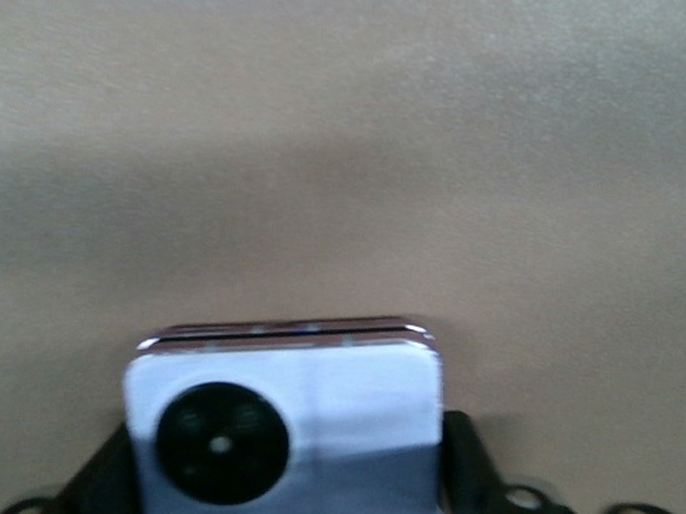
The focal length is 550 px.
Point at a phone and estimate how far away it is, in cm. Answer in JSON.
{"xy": [289, 436], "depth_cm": 12.8}
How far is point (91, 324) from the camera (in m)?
0.141
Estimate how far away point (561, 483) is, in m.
0.153
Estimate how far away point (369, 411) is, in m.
0.129
